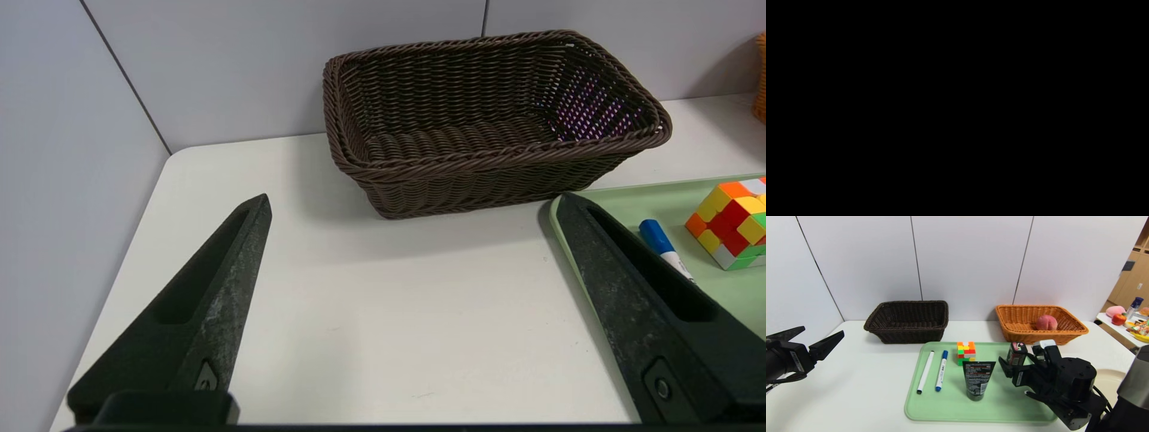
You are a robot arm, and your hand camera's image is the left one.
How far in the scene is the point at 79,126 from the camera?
0.352 metres

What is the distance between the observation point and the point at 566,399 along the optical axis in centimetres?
27.8

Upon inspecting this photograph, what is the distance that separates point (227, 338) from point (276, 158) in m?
0.415

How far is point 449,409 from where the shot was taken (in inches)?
11.00

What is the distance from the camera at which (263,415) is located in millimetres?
284

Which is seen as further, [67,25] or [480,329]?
[67,25]

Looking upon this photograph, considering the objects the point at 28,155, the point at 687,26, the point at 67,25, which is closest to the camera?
the point at 28,155

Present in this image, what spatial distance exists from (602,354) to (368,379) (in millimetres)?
183

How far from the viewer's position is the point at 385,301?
339mm

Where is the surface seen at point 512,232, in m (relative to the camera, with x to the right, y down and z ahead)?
(0.131, 0.019, 0.381)

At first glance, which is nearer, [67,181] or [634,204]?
[67,181]

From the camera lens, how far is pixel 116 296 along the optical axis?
14.10 inches

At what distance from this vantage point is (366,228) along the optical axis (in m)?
0.395

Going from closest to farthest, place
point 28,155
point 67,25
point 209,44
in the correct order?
1. point 28,155
2. point 67,25
3. point 209,44

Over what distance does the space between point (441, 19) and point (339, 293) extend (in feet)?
1.012

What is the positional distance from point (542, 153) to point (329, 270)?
0.213m

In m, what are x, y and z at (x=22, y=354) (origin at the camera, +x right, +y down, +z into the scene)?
(-0.256, 0.101, 0.274)

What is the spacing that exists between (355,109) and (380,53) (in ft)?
0.216

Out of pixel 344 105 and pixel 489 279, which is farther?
pixel 344 105

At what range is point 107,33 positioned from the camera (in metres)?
0.394

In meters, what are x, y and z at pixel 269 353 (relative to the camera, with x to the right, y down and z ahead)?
(-0.090, 0.114, 0.314)

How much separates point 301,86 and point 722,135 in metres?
0.513

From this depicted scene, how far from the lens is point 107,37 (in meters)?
0.397
